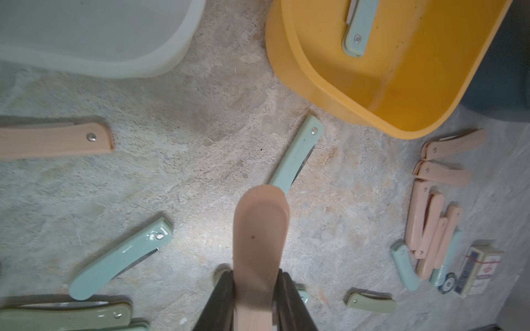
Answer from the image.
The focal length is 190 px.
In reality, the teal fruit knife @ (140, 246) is 2.2 centimeters wide.
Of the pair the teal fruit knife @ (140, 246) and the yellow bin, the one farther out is the yellow bin.
